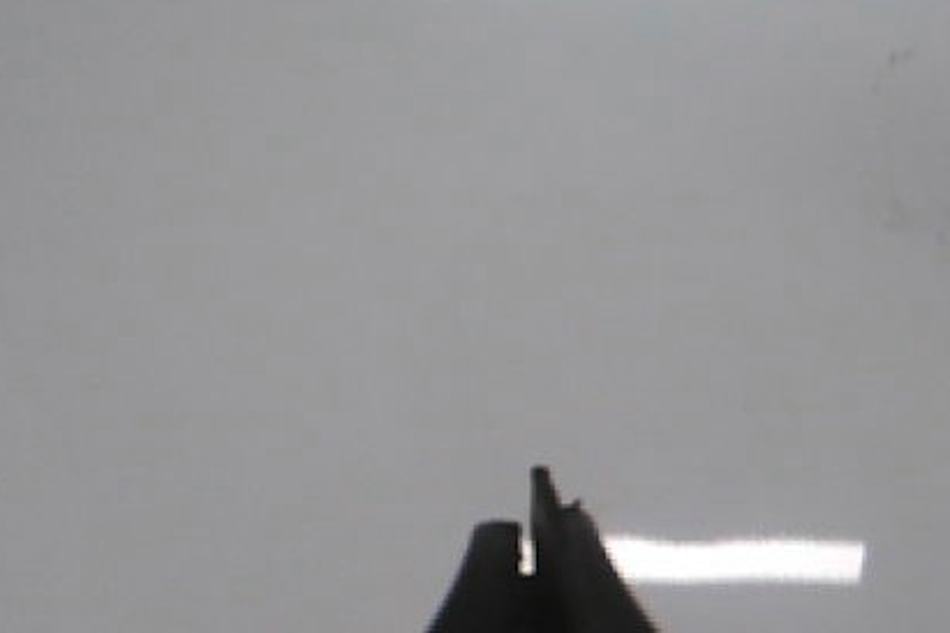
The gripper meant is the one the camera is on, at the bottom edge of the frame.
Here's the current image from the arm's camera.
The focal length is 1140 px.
Would the hand remain short of the board seen at column 135, row 227 following a 60 centimeters forward move along its axis?
(A) No
(B) Yes
A
Relative to the gripper, how far over to the left or right is the board seen at column 135, row 227?
(A) left: 13 centimeters
(B) right: 13 centimeters
A
